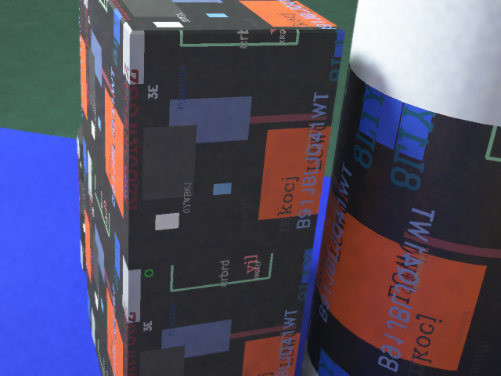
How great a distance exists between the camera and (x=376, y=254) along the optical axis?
22.2cm

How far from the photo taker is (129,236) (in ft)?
0.682

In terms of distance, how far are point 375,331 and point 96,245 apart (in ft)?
0.393

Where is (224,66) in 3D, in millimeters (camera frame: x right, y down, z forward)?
(-7, -34, 193)

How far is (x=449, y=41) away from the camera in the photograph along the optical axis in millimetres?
185

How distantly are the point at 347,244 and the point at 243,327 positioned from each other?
0.046m

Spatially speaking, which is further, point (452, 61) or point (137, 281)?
point (137, 281)

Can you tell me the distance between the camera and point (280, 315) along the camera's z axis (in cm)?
24.3

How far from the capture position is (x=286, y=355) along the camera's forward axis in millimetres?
253

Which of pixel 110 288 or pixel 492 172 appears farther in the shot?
pixel 110 288

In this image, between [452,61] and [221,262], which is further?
[221,262]

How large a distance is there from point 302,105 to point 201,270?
0.062 m

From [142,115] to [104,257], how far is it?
0.296ft

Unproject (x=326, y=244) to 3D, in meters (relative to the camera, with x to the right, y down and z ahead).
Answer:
(0.027, 0.020, 0.249)

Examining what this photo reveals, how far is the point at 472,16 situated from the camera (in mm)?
179

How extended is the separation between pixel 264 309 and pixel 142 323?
0.042 metres

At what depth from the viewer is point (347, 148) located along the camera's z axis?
22.6 cm

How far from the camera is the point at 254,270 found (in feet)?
0.755

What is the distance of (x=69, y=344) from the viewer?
326mm

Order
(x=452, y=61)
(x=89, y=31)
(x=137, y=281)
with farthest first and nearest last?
(x=89, y=31), (x=137, y=281), (x=452, y=61)

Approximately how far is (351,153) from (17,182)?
300 mm

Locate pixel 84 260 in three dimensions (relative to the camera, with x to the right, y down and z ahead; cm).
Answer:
(-8.6, 3.8, 36.2)

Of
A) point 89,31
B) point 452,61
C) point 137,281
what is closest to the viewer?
point 452,61
